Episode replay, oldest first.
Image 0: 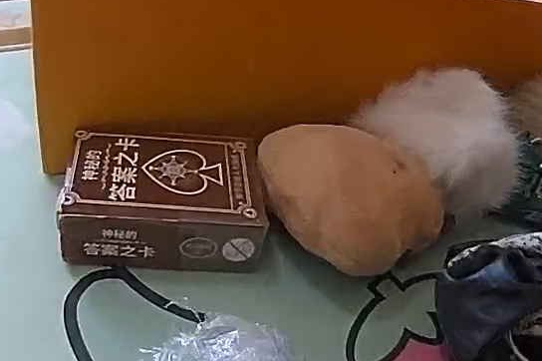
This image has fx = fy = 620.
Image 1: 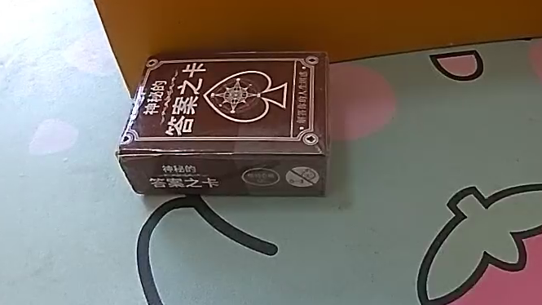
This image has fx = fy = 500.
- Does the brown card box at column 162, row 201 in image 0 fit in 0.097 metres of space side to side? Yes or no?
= Yes.
